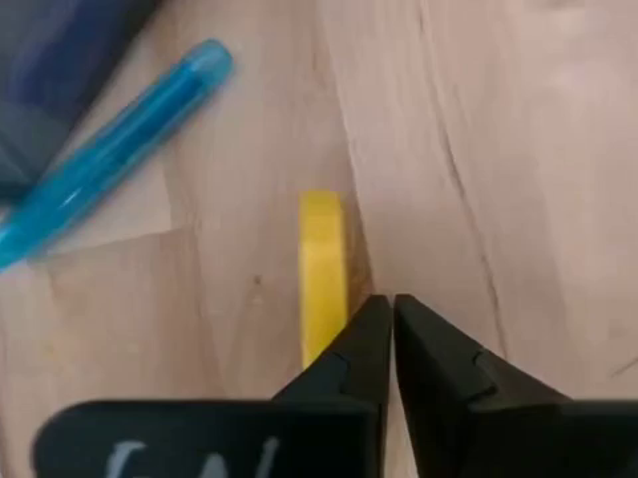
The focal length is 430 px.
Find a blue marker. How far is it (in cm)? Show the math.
Pixel: (105, 152)
Opposite edges: (88, 141), (123, 180)
Size in the image = √((123 − 88)² + (180 − 141)²) = 52 px
True size ≈ 1.4 cm
Depth = focal length × true size ÷ size in the image = 430 × 1.4 ÷ 52 = 11.6 cm
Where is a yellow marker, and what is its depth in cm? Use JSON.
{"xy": [322, 259], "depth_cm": 9.8}
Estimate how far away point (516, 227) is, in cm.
11.2
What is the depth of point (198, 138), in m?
0.122
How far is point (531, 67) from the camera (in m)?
0.112
